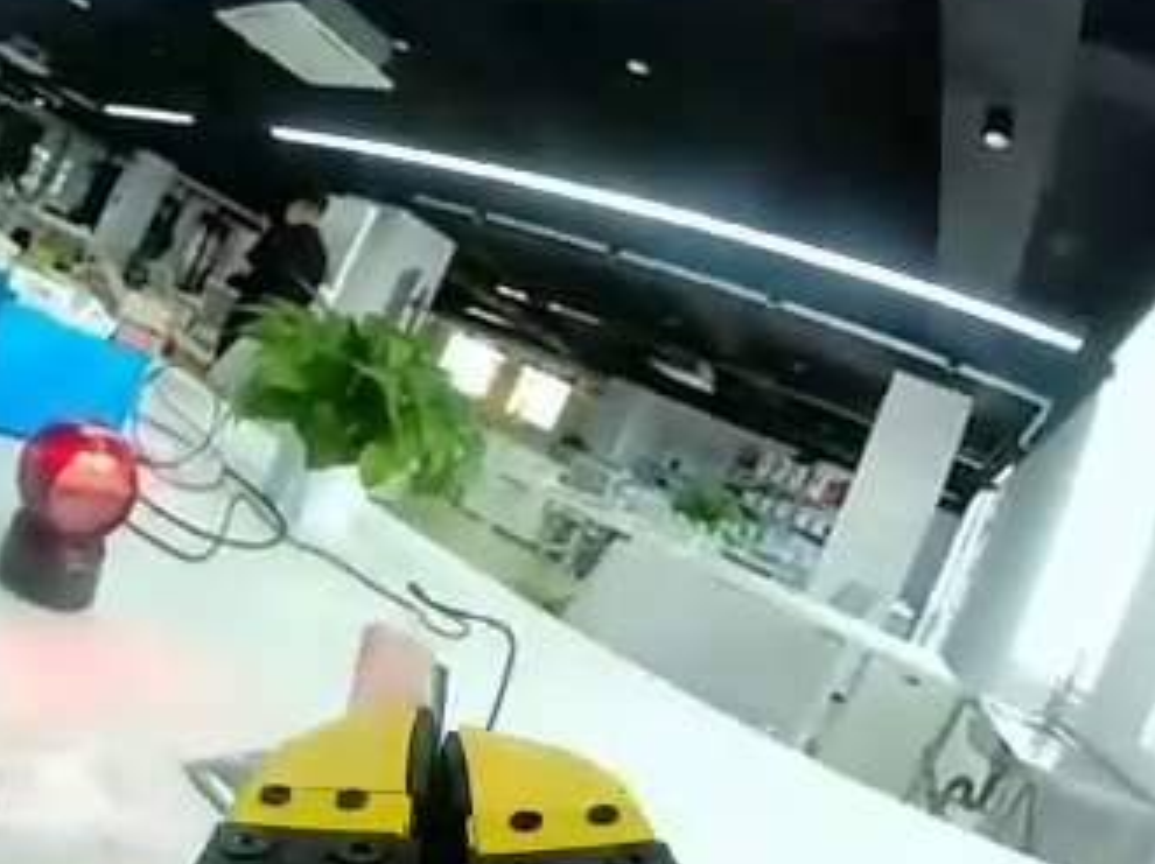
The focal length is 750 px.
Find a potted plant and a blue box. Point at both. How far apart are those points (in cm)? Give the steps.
Potted plant: pixel (344, 393), depth ≈ 93.6 cm
Blue box: pixel (29, 358), depth ≈ 69.9 cm
Gap across the image ≈ 31.7 cm
Depth gap = 93.6 - 69.9 = 23.7 cm
Straight-line distance = sqrt(gap across the image^2 + depth gap^2) = sqrt(31.7^2 + 23.7^2) = 39.6 cm
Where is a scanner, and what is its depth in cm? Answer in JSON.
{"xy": [64, 498], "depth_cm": 45.1}
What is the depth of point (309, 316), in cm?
96.4
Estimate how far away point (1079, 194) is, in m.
2.205
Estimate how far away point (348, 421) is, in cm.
94.0
